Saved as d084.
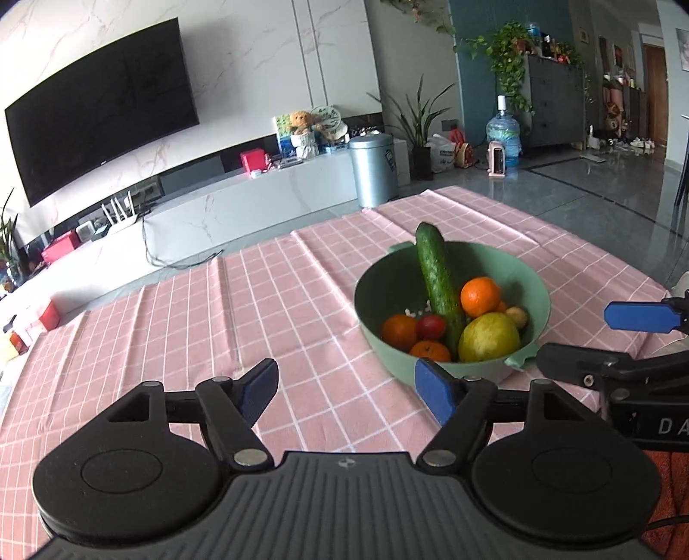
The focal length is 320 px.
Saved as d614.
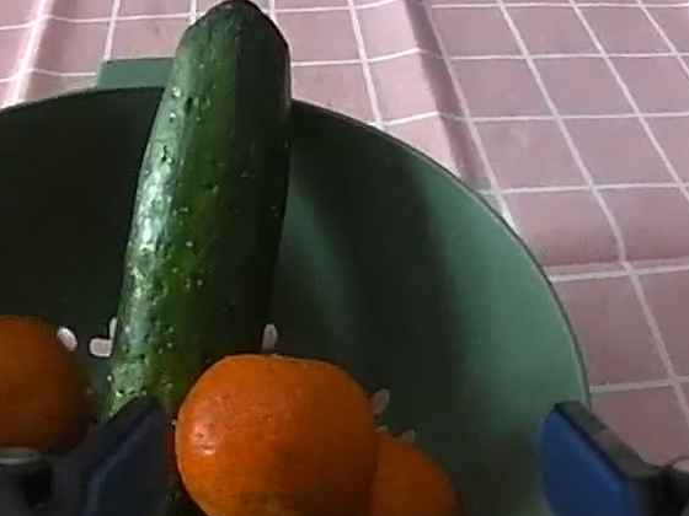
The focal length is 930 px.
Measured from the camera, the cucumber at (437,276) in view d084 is 33 cm away.
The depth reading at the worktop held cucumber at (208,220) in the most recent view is 21 cm.
